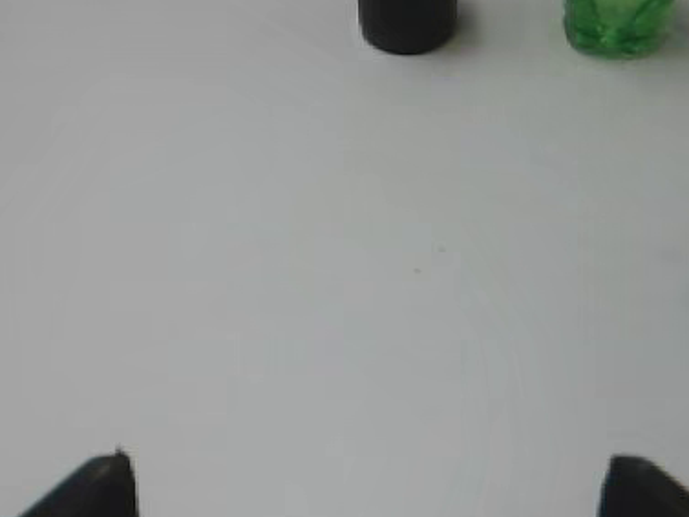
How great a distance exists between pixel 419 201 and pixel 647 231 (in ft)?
0.370

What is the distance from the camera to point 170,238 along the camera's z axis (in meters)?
0.456

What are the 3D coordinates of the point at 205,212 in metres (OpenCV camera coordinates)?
(-0.072, -0.024, 0.466)

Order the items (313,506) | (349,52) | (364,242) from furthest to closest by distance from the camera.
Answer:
(349,52)
(364,242)
(313,506)

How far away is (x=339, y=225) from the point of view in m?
0.454

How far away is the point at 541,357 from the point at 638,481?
290mm

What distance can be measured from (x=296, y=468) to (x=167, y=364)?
82 millimetres

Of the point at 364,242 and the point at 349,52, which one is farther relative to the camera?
the point at 349,52

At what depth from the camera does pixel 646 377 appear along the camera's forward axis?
0.382m

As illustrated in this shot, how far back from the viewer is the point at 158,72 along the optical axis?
0.549 metres

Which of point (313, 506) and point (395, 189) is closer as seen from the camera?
point (313, 506)

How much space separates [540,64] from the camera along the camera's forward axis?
1.732 feet

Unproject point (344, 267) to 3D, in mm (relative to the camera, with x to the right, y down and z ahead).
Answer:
(0, 4, 435)

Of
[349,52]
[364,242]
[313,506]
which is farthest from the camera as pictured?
[349,52]

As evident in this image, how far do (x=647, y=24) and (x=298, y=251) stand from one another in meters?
0.240

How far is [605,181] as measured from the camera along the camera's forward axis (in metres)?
0.461

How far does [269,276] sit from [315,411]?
8.1 cm

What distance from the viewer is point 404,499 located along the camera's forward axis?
1.157ft

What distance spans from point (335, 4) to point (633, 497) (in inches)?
20.41

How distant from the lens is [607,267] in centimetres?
42.3

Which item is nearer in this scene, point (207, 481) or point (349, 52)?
point (207, 481)

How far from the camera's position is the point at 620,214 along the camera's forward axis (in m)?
0.445

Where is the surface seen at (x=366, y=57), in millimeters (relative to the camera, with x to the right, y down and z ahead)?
(13, -121, 545)
